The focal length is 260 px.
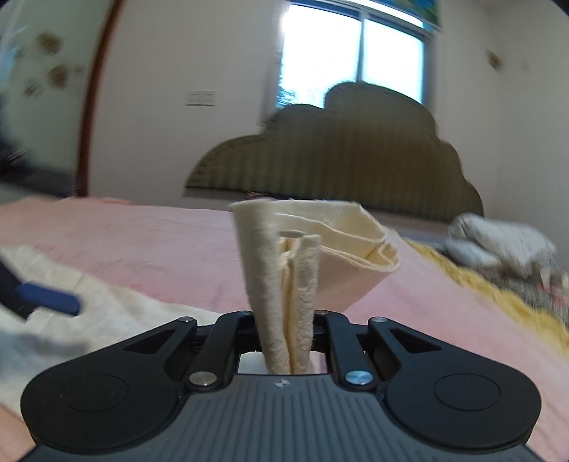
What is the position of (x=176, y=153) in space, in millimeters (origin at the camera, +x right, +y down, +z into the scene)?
(-631, -497, 1408)

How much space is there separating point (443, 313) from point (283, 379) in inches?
15.43

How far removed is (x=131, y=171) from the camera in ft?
4.62

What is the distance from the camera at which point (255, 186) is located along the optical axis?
1.47 meters

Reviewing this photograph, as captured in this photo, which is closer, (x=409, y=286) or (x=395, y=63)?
(x=409, y=286)

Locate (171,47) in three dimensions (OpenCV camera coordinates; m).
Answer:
(-0.697, -1.185, 1.216)

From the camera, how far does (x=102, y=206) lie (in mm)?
593

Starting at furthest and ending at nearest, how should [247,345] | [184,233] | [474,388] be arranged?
[184,233] → [247,345] → [474,388]

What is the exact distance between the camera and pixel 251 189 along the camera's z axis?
1468 mm

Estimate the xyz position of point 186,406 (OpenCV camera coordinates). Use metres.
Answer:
(-0.021, 0.036, 0.046)

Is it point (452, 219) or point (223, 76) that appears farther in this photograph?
point (452, 219)

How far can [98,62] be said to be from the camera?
1095 millimetres

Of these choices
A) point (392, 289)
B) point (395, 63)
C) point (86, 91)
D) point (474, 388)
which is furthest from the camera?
point (395, 63)

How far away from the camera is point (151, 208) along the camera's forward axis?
66.4 cm

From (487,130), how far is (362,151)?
1114 mm

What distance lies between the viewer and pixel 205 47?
4.099ft

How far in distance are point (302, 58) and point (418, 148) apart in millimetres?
928

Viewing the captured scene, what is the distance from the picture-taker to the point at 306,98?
144.5 cm

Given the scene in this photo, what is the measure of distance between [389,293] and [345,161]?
1.22 m

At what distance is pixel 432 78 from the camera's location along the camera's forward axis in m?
1.38

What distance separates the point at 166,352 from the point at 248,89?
1.59 metres

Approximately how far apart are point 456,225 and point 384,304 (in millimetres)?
684

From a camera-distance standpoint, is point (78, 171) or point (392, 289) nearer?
point (392, 289)
